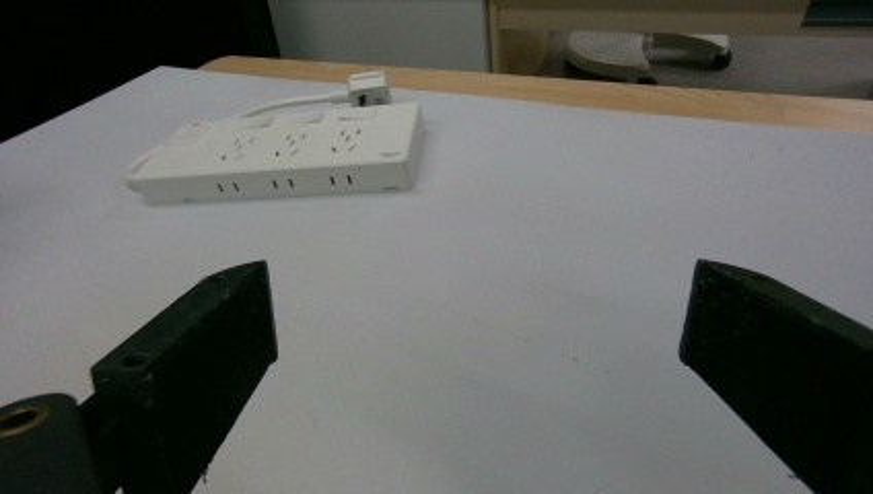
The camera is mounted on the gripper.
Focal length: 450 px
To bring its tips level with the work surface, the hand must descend 9.7 cm.
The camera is 17.8 cm above the work surface.
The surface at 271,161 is 2.4 cm above the work surface.
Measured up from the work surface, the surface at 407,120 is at 2.5 cm.
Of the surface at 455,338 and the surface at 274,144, the surface at 455,338 is lower.
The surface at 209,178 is 2.0 cm above the work surface.
